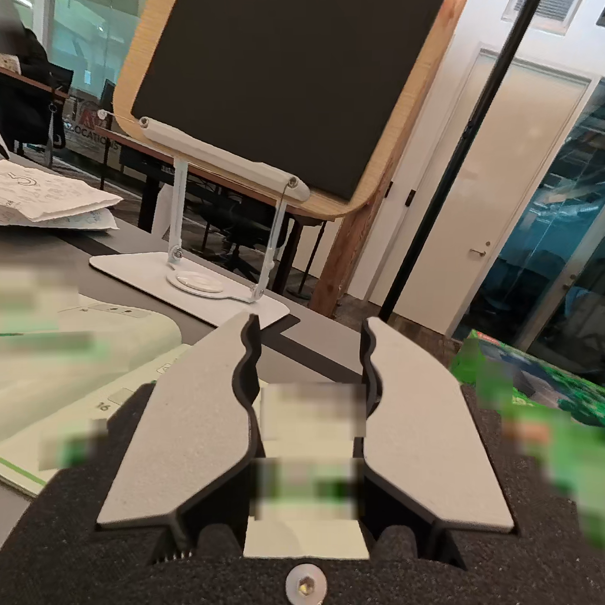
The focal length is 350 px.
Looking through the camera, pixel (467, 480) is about 0.06 m away.
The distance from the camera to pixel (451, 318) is 3.66 m.
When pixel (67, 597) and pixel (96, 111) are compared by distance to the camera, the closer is pixel (67, 597).
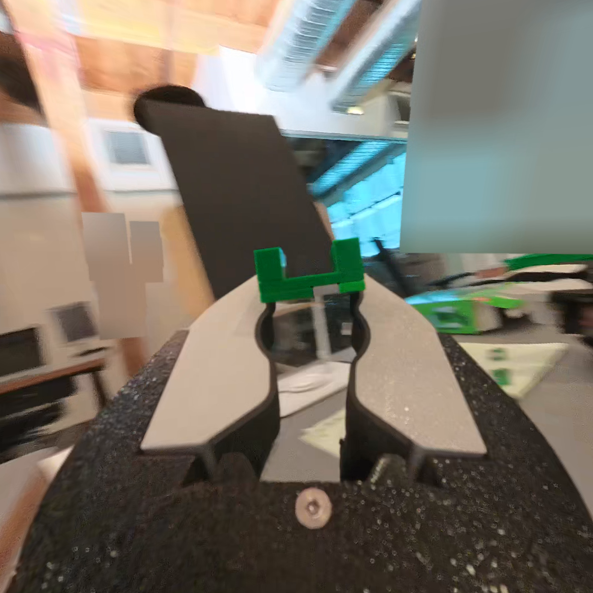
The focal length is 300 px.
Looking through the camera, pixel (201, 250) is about 0.52 m away.
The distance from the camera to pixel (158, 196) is 3.72 m.
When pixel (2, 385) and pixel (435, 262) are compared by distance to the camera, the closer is pixel (2, 385).
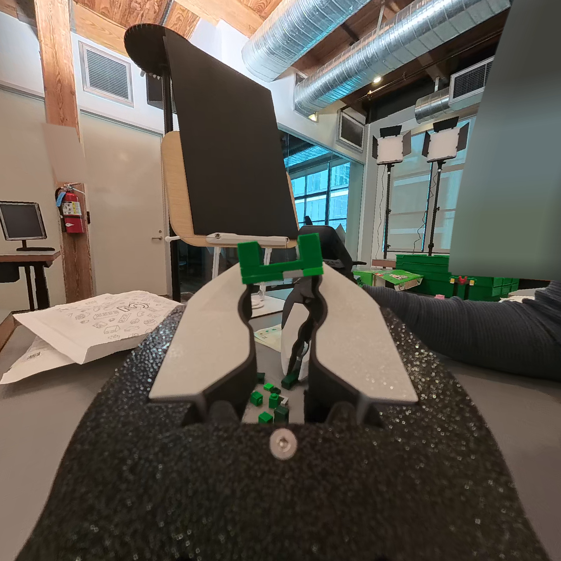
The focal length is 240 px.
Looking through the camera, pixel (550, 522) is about 0.13 m away.
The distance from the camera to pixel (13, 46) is 2.41 m.
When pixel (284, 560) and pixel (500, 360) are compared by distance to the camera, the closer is pixel (284, 560).
